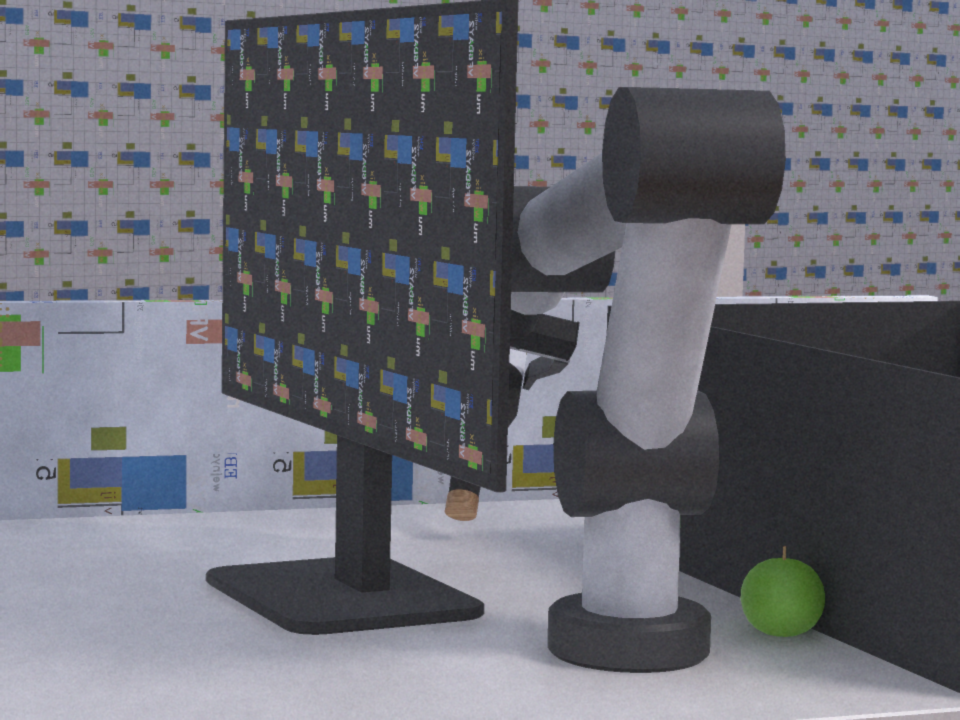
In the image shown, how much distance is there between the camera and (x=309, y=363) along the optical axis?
5.882 ft

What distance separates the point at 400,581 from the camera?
5.843ft

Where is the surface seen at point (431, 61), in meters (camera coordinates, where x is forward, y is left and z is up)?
(1.569, 0.035, 0.217)

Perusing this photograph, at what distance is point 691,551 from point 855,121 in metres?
4.34

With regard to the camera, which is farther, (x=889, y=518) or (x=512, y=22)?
(x=889, y=518)

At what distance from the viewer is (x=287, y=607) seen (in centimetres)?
167.9

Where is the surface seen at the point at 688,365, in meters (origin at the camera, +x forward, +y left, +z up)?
(1.509, -0.146, -0.004)

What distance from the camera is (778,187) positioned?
1424 millimetres

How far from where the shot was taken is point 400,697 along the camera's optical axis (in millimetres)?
1465

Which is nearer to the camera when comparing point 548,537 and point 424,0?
point 548,537

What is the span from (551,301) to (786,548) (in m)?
0.32

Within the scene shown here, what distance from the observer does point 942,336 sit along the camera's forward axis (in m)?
2.16

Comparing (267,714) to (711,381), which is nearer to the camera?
(267,714)

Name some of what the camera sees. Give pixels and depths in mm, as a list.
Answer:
- monitor (371,276): 1675 mm

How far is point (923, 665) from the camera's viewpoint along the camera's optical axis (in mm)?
1550

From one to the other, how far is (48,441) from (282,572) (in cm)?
36.9

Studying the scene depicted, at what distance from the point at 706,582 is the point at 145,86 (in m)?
3.15

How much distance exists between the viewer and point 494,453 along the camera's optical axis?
150.0cm
